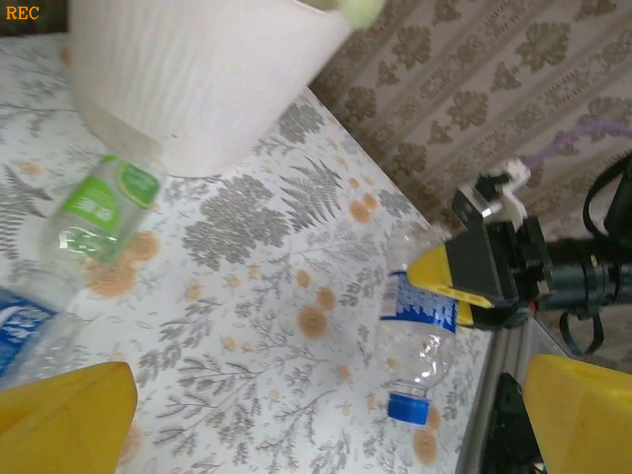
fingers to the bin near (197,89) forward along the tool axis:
11 inches
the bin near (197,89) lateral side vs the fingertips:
Left
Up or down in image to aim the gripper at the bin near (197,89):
Up
